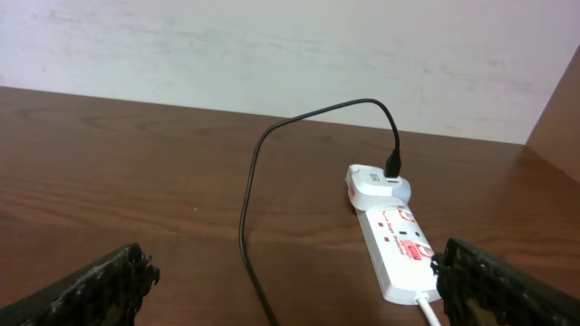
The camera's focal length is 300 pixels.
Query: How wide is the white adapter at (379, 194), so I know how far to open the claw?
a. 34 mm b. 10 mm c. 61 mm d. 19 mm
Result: c
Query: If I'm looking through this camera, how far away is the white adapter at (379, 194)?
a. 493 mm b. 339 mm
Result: b
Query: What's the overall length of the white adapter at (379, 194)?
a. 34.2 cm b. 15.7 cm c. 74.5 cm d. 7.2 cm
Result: b
